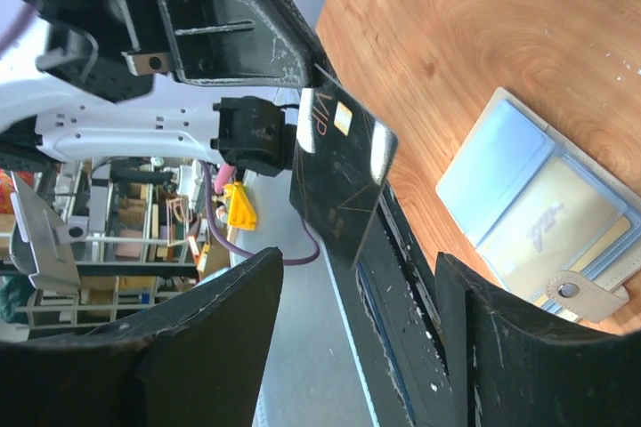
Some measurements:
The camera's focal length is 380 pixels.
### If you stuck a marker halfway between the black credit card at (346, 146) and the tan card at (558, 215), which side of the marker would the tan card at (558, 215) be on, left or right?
Right

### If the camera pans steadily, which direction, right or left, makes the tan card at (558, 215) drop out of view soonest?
Left

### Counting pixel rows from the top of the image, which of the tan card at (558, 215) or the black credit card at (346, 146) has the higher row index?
The tan card

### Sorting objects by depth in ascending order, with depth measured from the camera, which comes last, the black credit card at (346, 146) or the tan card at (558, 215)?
The tan card

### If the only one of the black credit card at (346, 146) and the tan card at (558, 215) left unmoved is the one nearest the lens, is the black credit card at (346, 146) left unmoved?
Yes

